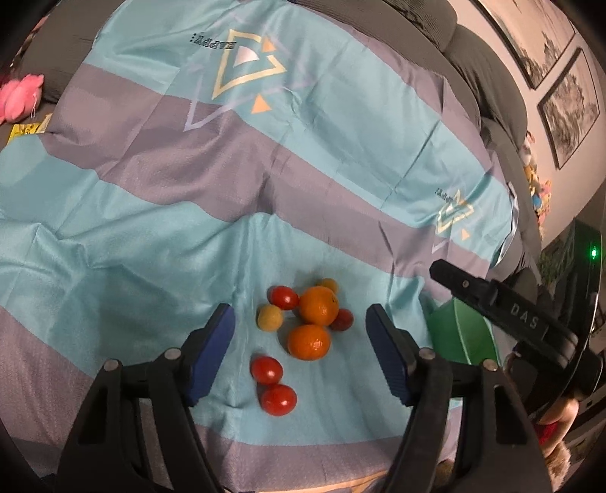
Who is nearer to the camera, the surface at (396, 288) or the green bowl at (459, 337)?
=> The green bowl at (459, 337) is nearer the lens.
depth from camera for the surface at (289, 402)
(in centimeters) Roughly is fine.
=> Roughly 16 cm.
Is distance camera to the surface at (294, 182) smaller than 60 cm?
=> Yes
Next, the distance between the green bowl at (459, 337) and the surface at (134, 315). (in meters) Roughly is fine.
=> About 0.37 m apart.
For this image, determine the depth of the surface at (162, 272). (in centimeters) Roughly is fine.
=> That's 19 cm.
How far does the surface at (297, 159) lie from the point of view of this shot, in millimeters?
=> It's about 363 mm away.
